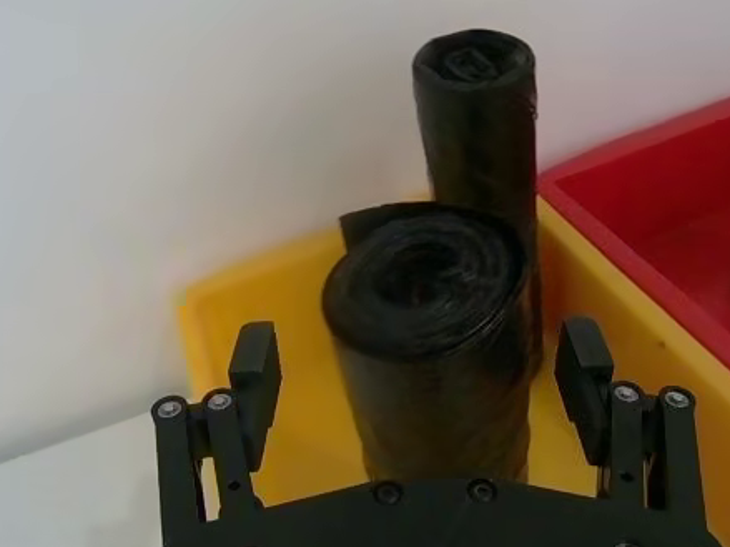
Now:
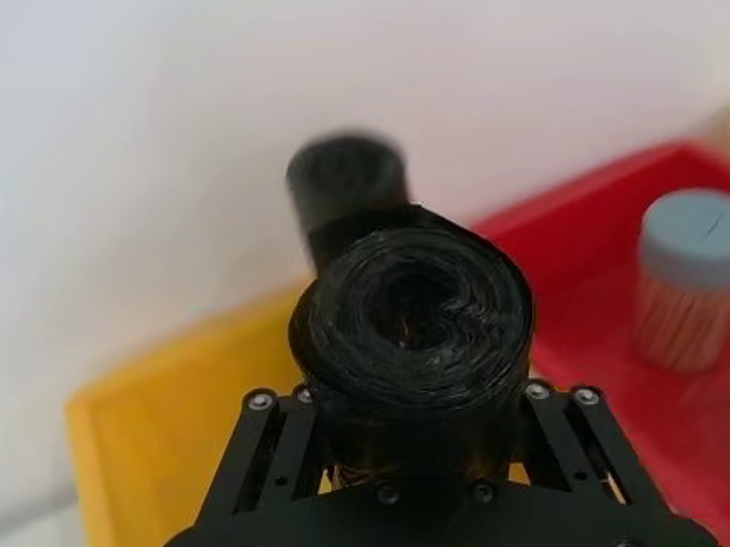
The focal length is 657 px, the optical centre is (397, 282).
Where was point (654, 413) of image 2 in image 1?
out of view
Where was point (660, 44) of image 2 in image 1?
out of view
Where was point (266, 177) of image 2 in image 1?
[379, 84]
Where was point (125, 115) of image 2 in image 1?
[252, 8]
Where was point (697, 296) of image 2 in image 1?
out of view
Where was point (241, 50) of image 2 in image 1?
out of view
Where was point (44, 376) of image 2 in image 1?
[156, 271]
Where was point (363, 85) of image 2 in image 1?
out of view
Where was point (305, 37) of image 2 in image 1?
out of view
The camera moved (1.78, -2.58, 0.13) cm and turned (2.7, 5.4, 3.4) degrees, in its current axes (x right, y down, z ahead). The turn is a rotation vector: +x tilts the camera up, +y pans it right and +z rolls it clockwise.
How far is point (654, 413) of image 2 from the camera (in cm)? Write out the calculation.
In image 1: out of view, so can't triangulate
Estimated depth: about 32.6 cm
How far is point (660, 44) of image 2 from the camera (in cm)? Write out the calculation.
In image 1: out of view, so can't triangulate
Estimated depth: about 36.5 cm
